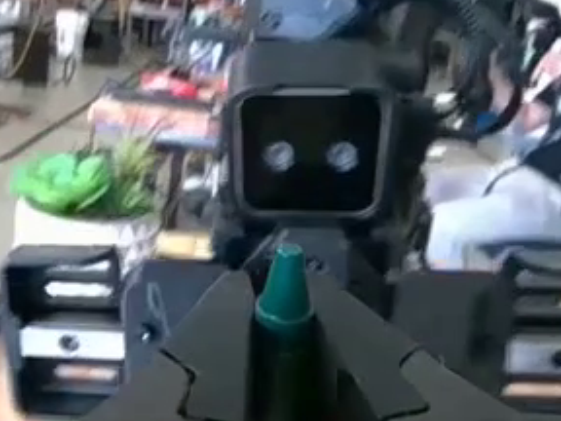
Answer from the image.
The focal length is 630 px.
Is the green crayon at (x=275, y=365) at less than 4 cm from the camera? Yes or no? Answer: no
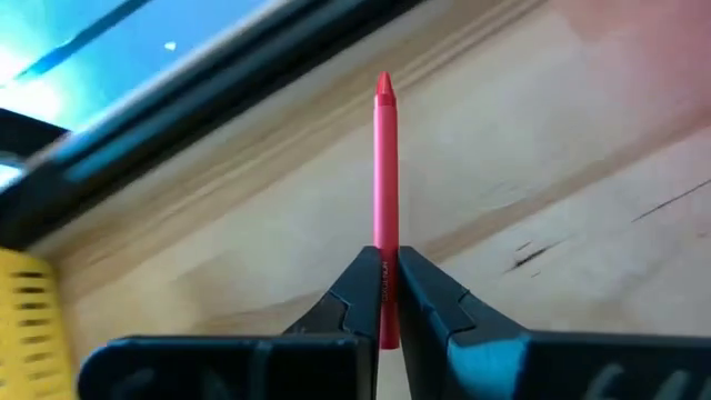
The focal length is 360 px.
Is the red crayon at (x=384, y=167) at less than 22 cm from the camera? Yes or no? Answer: yes
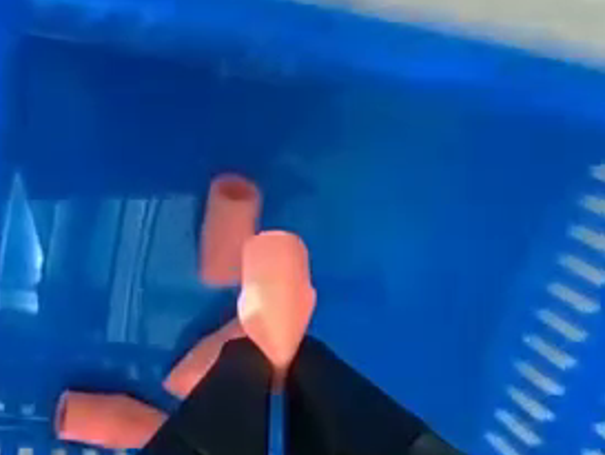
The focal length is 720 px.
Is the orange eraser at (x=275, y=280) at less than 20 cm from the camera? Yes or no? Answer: yes
